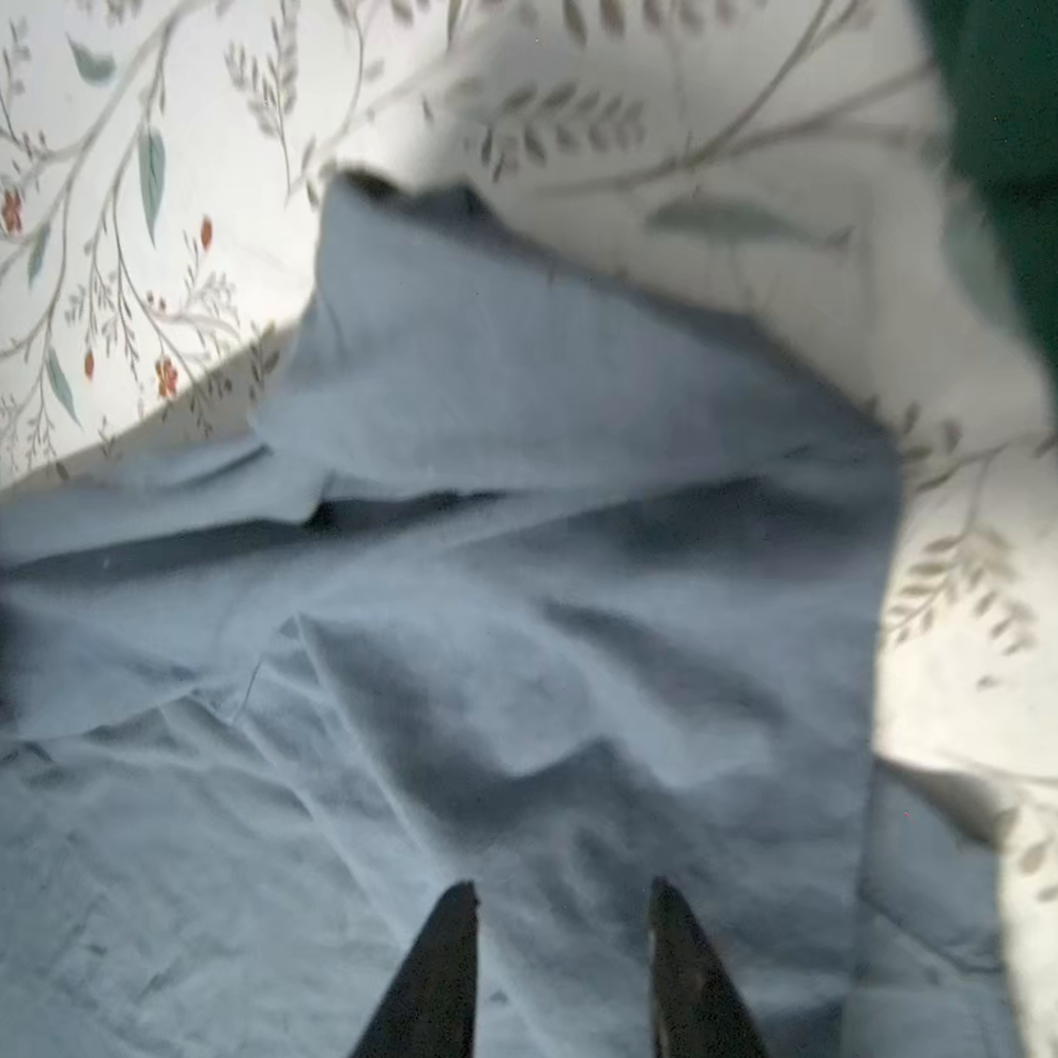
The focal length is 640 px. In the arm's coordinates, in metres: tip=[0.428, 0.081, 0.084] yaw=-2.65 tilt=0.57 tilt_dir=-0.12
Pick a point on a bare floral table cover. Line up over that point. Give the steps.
Bare floral table cover: pixel (16, 291)
Where the gripper would land: (683, 749)
Offset right in the image ≈ -0.282 m
Offset up in the image ≈ 0.125 m
Image right, in the arm's axes = (cos(yaw), sin(yaw)) = (cos(-2.65), sin(-2.65)) = (-0.882, -0.472)
Image up, in the arm's axes = (-sin(yaw), cos(yaw)) = (0.472, -0.882)
Move = offset right × image right + offset up × image up = -0.282 × (-0.882, -0.472) + 0.125 × (0.472, -0.882) = (0.308, 0.023) m
Target = tip + move = (0.428, 0.081) + (0.308, 0.023) = (0.736, 0.104) m
Distance to move = √(0.308² + 0.023²) = 0.309 m
Lined up already (within 0.02 m)? 0.309 ≥ 0.02, so no
